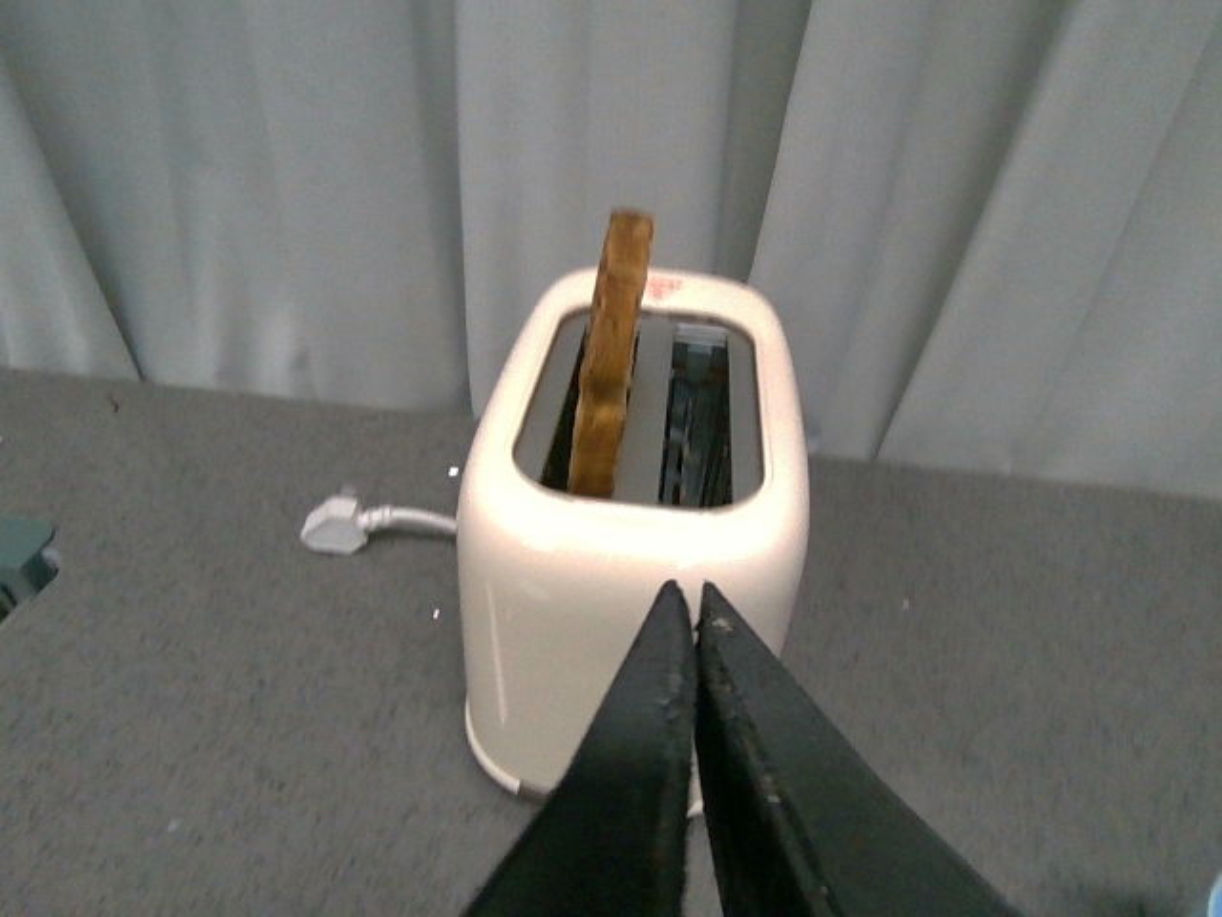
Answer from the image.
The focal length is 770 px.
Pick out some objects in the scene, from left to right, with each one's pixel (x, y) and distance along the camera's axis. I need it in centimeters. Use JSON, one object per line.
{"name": "white power plug", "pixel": [340, 524], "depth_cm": 45.4}
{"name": "white toaster", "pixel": [556, 587], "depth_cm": 25.6}
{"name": "brown bread slice", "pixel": [606, 371], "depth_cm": 24.3}
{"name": "gray curtain", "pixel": [986, 235], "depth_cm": 44.9}

